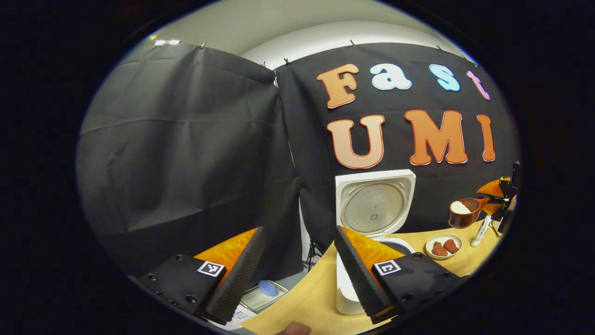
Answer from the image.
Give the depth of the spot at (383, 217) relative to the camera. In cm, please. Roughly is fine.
around 38 centimetres
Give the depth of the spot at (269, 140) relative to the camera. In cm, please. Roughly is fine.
around 84 centimetres
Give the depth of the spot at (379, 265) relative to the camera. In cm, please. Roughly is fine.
around 6 centimetres
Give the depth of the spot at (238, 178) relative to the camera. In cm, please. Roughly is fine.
around 64 centimetres
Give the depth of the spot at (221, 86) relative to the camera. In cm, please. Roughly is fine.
around 59 centimetres
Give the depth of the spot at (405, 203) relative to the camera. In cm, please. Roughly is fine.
around 33 centimetres
